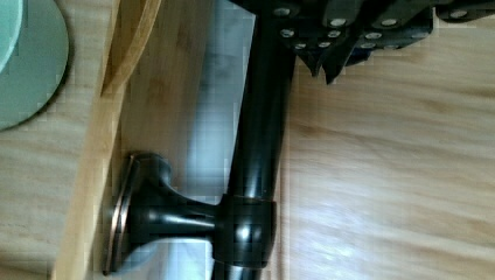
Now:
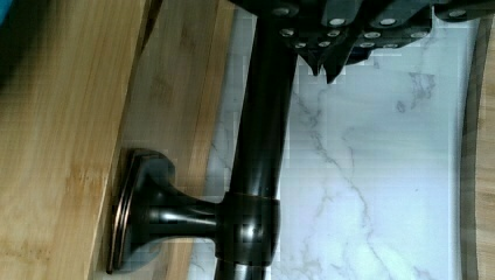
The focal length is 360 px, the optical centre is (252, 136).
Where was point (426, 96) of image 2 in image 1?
[226, 75]
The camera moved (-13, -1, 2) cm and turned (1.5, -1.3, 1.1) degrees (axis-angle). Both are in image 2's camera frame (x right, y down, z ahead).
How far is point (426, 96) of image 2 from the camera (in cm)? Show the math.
In image 1: (226, 75)
Lens distortion: small
With the camera's turn undone = (226, 75) rotated by (-1.5, 1.3, -1.1) degrees = (233, 85)
Disparity in x = 233 - 426 = -193 px
Pixels from centre = 233 - 252 = -19 px
Depth = (focal length × move right - pixels from centre × move ahead) / disparity = (360 × (-13) - (-19) × 2) / (-193) = (-4680 - (-38)) / (-193) = -4642 / (-193) = 24.1 cm
